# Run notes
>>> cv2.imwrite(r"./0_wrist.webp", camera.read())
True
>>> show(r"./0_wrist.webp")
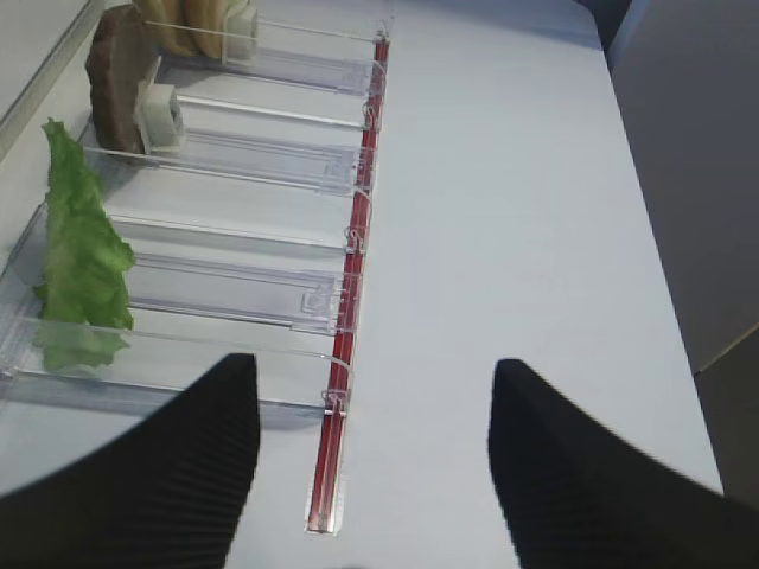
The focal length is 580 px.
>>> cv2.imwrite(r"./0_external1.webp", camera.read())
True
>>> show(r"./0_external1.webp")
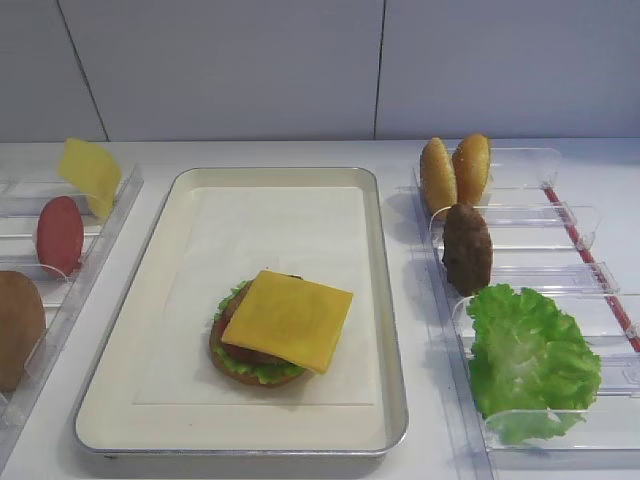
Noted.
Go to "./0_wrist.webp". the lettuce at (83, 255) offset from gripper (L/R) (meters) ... 0.15 to the left
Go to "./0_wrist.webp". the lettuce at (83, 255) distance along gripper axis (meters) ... 0.18
